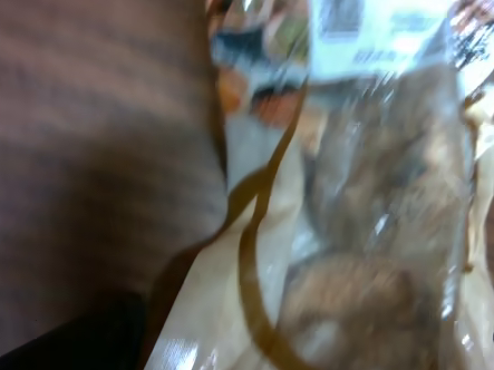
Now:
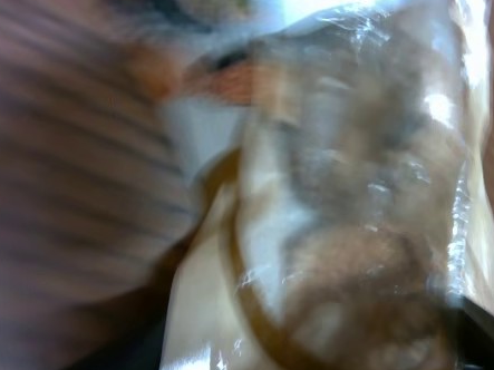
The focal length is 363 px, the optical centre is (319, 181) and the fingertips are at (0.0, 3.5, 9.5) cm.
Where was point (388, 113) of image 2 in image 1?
[399, 155]
